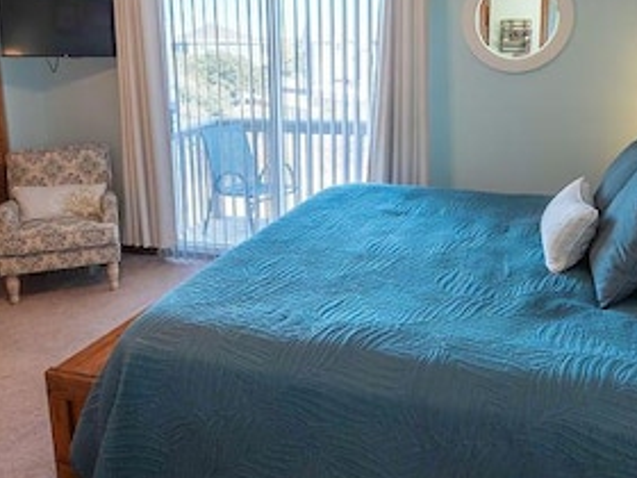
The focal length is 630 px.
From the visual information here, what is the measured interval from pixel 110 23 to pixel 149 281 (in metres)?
1.62

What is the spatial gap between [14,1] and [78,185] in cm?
114

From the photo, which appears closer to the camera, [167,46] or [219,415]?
[219,415]

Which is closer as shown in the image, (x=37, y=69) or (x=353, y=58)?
(x=353, y=58)

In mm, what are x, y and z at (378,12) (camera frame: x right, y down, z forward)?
(346, -1292, 3423)

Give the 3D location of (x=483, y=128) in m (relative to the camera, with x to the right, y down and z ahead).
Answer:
(0.94, -0.64, 3.47)

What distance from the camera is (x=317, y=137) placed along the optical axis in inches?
151

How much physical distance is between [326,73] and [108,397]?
2.44m

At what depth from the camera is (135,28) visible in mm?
3864

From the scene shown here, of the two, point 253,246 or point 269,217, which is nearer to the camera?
point 253,246

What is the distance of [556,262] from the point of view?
201cm

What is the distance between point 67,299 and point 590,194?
2.86 metres

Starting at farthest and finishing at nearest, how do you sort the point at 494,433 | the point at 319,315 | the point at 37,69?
1. the point at 37,69
2. the point at 319,315
3. the point at 494,433

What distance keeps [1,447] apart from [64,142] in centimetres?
255

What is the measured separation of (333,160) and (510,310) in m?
2.26

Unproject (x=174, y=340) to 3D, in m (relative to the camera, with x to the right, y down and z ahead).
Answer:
(-0.37, 0.25, 1.70)

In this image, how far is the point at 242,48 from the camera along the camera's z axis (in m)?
3.82

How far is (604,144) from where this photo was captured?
328cm

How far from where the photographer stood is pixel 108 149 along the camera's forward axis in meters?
4.29

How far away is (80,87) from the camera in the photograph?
4.31 metres

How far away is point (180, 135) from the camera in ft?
13.6

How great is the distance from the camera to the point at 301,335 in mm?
1644

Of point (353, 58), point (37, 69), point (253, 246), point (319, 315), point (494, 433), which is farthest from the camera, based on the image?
point (37, 69)
